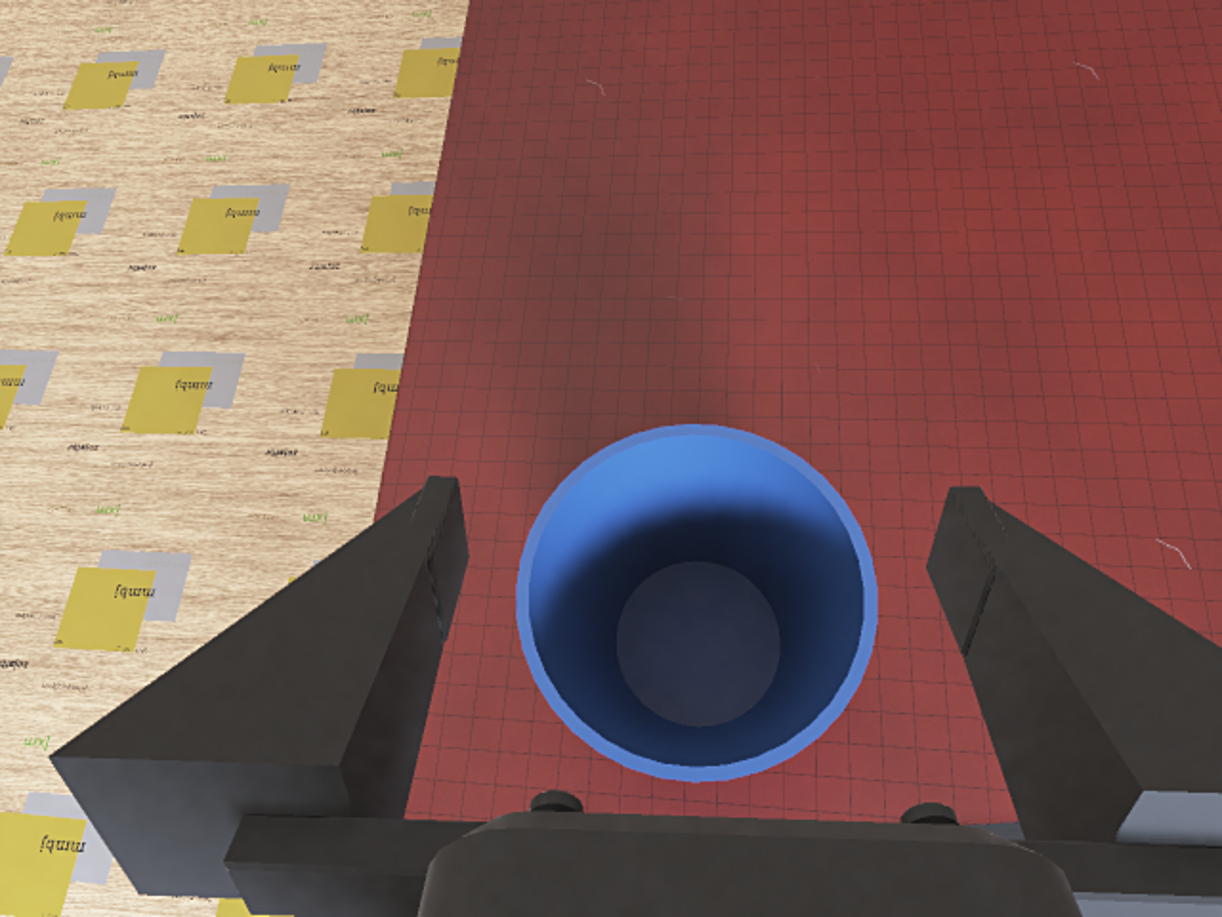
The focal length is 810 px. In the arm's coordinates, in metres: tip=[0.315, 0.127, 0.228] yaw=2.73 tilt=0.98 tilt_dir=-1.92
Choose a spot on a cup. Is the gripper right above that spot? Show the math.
Cup: pixel (697, 602)
Spot straight below the gripper: (704, 647)
Offset right in the picture ≈ -0.002 m
Offset up in the picture ≈ 0.014 m
Picture right, in the arm's axes = (cos(yaw), sin(yaw)) = (cos(2.73), sin(2.73)) = (-0.916, 0.400)
Picture up, in the arm's axes = (-sin(yaw), cos(yaw)) = (-0.400, -0.916)
Move = offset right × picture right + offset up × picture up = -0.002 × (-0.916, 0.400) + 0.014 × (-0.400, -0.916) = (-0.004, -0.014) m
New position = tip + move = (0.315, 0.127) + (-0.004, -0.014) = (0.311, 0.113) m
Distance to move = √((-0.004)² + (-0.014)²) = 0.015 m
Lined up (within 0.02 m)? 0.015 < 0.02, so yes
